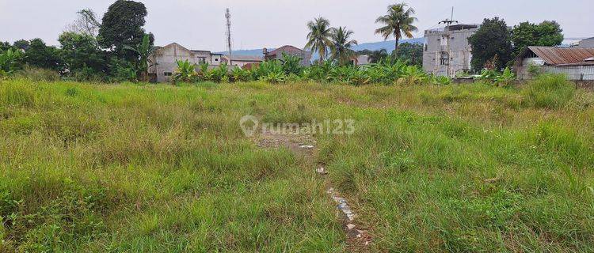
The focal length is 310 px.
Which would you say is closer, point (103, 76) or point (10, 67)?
point (10, 67)

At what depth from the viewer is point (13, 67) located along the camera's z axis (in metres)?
16.0

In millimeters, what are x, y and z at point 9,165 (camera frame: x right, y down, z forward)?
(-2299, 313, 2514)

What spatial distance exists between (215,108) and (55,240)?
4982 mm

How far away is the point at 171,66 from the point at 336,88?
24197 millimetres

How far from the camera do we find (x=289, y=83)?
45.3 feet

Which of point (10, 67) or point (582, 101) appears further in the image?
point (10, 67)

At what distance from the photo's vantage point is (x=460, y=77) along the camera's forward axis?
1644 cm

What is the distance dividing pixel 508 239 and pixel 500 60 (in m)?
33.5

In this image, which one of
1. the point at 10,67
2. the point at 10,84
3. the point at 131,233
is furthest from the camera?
the point at 10,67

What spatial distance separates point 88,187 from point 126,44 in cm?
2775

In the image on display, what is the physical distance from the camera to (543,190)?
223 cm

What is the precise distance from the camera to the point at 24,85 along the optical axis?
5.71 meters

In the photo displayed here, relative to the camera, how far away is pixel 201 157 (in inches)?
134

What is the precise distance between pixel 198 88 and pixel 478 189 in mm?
10644

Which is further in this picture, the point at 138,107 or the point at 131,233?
the point at 138,107

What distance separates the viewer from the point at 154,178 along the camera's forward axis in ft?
9.30

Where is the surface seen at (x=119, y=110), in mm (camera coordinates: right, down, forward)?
(-3122, -285, 5527)

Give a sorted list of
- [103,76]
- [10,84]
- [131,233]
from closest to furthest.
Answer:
1. [131,233]
2. [10,84]
3. [103,76]

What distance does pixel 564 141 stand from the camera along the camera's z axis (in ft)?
10.7

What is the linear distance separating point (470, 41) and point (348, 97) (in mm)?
27268

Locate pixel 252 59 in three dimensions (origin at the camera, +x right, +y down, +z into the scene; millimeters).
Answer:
(-6658, -9957, 46844)

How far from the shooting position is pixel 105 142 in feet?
11.5
